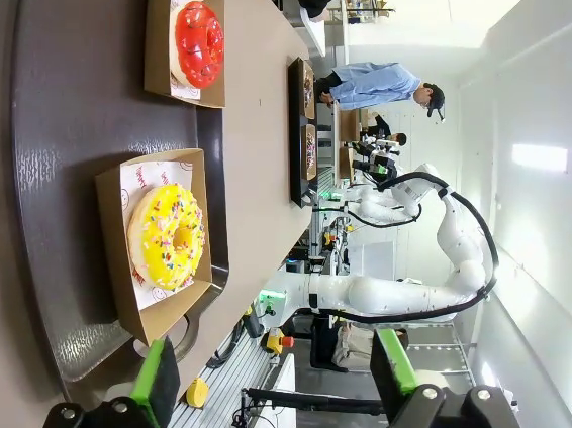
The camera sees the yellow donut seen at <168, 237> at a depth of 0.29 m.
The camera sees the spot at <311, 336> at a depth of 3.41 m.
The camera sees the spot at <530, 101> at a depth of 2.92 m.
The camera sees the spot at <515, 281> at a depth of 3.24 m.
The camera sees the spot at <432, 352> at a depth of 4.42 m.
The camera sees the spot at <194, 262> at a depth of 0.33 m.
